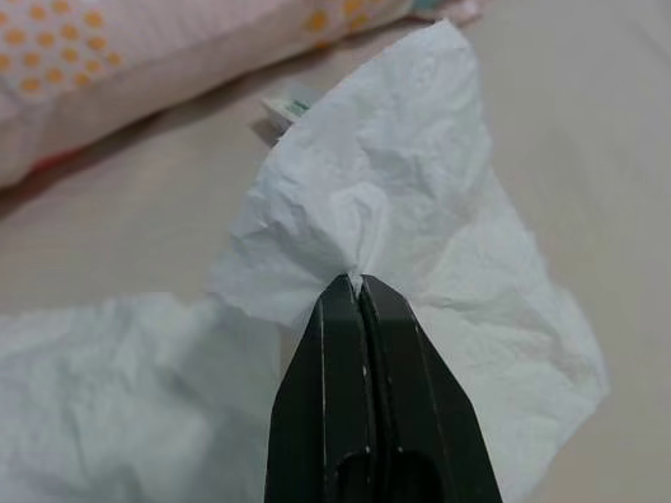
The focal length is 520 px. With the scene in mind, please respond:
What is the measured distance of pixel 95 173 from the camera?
291 mm

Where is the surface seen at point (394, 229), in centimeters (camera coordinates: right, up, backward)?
(1.4, 0.5, -12.3)

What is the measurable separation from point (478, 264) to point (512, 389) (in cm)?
3.4

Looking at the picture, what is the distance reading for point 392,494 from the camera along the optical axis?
0.071 m

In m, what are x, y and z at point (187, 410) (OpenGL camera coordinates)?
(-0.056, -0.061, -0.195)

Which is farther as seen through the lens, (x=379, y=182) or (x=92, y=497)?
(x=92, y=497)

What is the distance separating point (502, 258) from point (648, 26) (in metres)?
0.487

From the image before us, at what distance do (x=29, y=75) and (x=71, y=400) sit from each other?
15.3cm

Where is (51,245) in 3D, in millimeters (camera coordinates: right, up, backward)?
(-145, 3, -254)

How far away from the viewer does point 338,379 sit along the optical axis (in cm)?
7.6

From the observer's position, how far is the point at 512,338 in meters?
0.142

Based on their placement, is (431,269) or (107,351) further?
(107,351)

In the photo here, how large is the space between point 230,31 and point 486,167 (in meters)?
0.207

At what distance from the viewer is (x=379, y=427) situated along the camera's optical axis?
0.072 m

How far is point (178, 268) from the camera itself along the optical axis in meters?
0.244

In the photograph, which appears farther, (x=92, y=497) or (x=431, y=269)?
(x=92, y=497)

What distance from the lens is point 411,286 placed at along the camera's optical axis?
131 mm

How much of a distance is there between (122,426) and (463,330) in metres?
0.133

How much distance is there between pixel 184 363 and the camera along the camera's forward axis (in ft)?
0.678

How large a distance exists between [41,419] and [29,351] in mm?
34

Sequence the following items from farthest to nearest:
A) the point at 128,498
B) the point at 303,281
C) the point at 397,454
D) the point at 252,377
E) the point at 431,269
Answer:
the point at 252,377 → the point at 128,498 → the point at 431,269 → the point at 303,281 → the point at 397,454

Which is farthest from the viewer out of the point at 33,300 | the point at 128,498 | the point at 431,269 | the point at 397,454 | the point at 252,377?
the point at 33,300

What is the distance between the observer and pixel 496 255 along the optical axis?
0.149 meters
